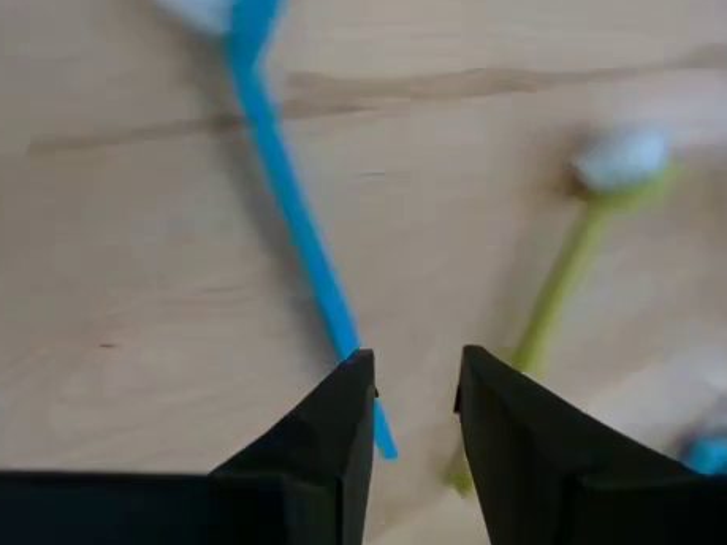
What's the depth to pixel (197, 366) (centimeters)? 17 cm.
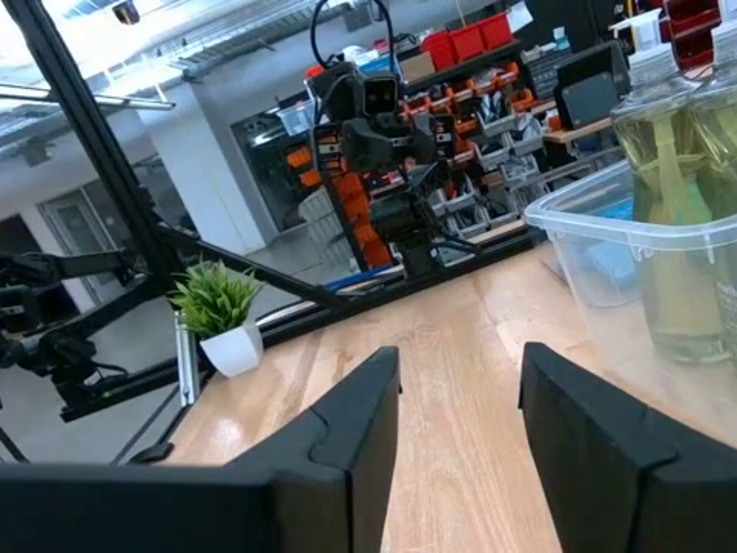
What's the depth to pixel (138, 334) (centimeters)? 91 cm.
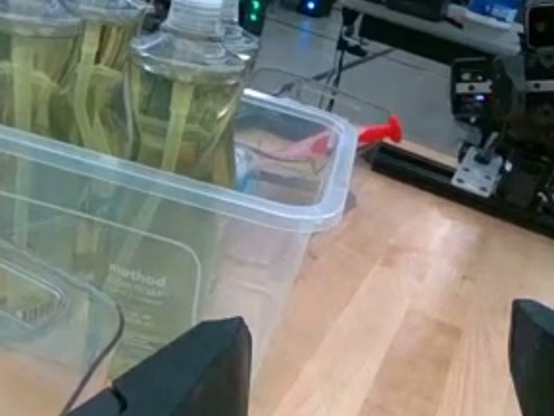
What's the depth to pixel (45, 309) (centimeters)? 38 cm.
